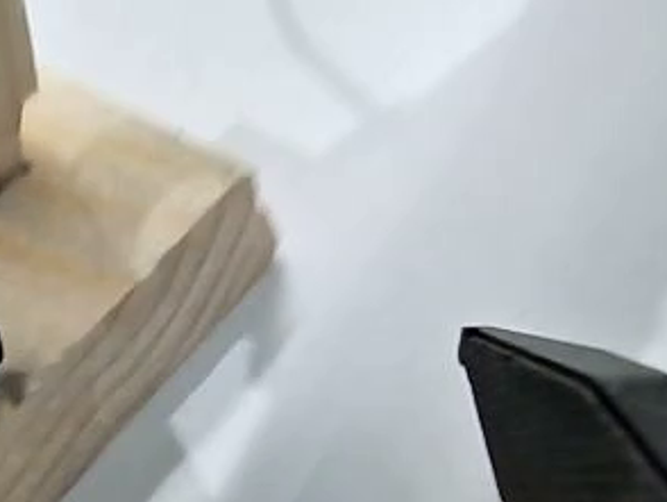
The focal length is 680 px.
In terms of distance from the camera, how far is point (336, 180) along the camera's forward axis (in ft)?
0.54

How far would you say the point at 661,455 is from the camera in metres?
0.07

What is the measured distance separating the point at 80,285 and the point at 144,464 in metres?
0.04

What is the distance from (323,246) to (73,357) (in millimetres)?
63

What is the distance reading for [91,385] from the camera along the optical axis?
0.11m

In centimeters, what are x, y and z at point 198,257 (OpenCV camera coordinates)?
(-2.4, 0.1, 12.0)

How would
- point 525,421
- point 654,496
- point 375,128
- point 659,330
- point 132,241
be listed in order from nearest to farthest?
point 654,496 → point 525,421 → point 132,241 → point 659,330 → point 375,128

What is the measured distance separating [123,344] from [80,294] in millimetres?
13

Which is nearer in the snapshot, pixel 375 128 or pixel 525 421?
pixel 525 421

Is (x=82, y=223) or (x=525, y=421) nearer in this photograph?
(x=525, y=421)

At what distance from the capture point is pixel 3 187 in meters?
0.12

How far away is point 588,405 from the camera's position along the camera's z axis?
7.2cm

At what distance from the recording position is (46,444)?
0.11 meters

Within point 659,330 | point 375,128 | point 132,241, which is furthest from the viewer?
point 375,128

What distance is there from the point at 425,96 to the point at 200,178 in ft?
0.26

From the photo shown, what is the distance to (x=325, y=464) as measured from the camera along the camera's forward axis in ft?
0.39

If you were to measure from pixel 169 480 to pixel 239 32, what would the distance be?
13.3cm

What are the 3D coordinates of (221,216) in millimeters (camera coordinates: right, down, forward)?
(-20, -6, 122)

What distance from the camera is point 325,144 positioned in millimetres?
172

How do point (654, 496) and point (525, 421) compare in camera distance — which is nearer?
point (654, 496)

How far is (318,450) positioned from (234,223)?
44mm

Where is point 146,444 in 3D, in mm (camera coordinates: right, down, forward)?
(-35, 36, 123)

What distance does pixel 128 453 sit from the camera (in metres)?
0.12
